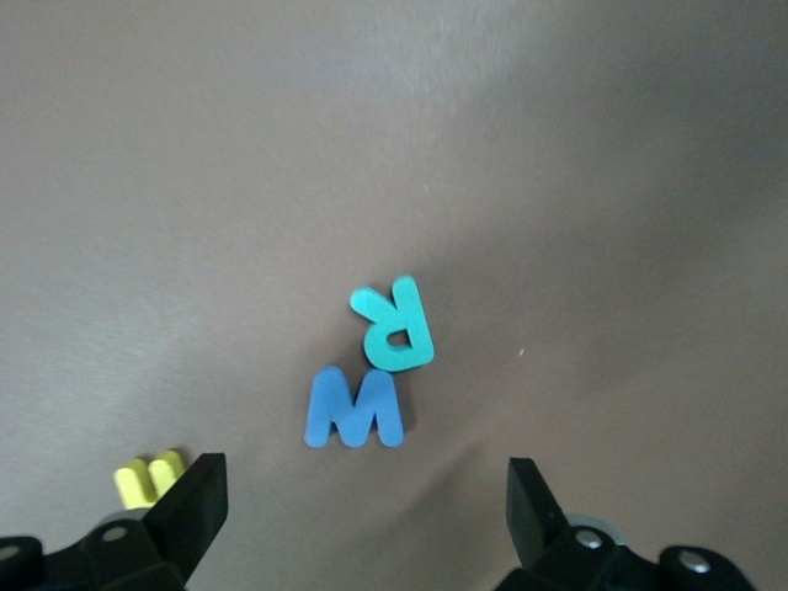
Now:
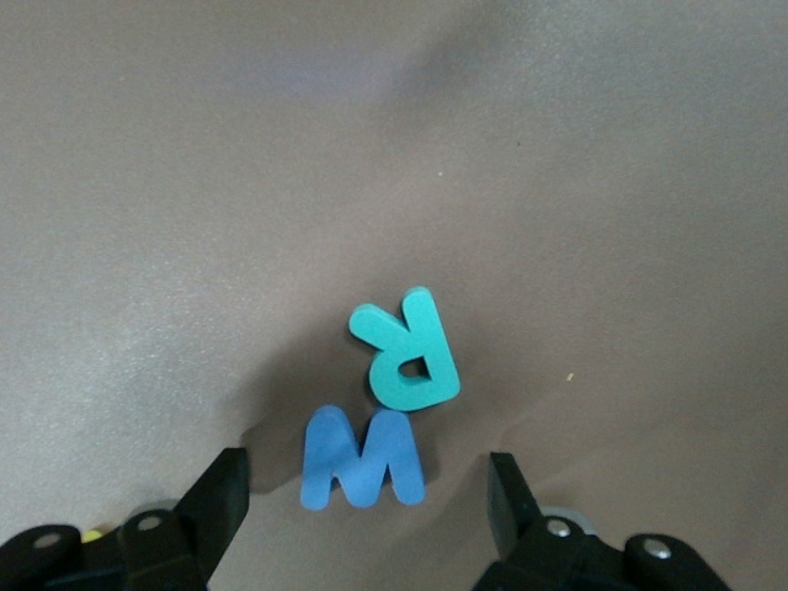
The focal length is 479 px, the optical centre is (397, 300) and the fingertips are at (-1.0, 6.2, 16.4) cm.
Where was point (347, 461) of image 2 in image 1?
[343, 409]
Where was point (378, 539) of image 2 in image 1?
[365, 475]
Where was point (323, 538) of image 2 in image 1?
[320, 473]
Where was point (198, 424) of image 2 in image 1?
[226, 375]
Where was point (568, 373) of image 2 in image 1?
[520, 349]
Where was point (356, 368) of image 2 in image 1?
[354, 336]
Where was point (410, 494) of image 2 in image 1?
[392, 438]
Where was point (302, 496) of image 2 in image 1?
[306, 436]
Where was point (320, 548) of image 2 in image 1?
[318, 481]
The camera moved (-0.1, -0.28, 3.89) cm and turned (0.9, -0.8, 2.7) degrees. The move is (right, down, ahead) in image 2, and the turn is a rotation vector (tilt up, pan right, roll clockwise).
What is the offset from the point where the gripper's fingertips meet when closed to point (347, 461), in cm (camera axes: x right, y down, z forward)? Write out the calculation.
Match in image 1: (343, 409)
Lens distortion: small
Without the rotation = (343, 409) rotated by (-0.9, 0.8, -2.7) degrees = (355, 419)
Disparity in y = 419 - 461 = -42 px
Pixels from centre = 419 - 300 = 119 px
Depth = (focal length · move down - pixels from centre · move ahead) / disparity = (479 · (-0.28) - 119 · 3.89) / (-42) = (-134.12 - 462.91) / (-42) = -597.03 / (-42) = 14.2 cm
Right of the camera = (x - centre x) · depth / focal length = (347 - 397) · 14.2 / 479 = -1.5 cm
Down from the camera = (y - centre y) · depth / focal length = (461 - 300) · 14.2 / 479 = 4.8 cm
Offset = (right, down, depth) - fingertips = (-1.5, 4.8, 14.2) - (-1.0, 6.2, 16.4) = (-0.5, -1.4, -2.2) cm
Is that point where the fingertips would close? maybe
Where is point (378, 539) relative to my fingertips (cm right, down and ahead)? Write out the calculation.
Match in image 1: (365, 475)
Lens distortion: small
Without the rotation = (365, 475) rotated by (-0.9, 0.8, -2.7) degrees = (380, 485)
Disparity in y = 485 - 539 = -54 px
Pixels from centre = 485 - 300 = 185 px
Depth = (focal length · move down - pixels from centre · move ahead) / disparity = (479 · (-0.28) - 185 · 3.89) / (-54) = (-134.12 - 719.65) / (-54) = -853.77 / (-54) = 15.8 cm
Right of the camera = (x - centre x) · depth / focal length = (378 - 397) · 15.8 / 479 = -0.6 cm
Down from the camera = (y - centre y) · depth / focal length = (539 - 300) · 15.8 / 479 = 7.9 cm
Offset = (right, down, depth) - fingertips = (-0.6, 7.9, 15.8) - (-1.0, 6.2, 16.4) = (0.4, 1.7, -0.6) cm
Is that point where the fingertips would close? maybe
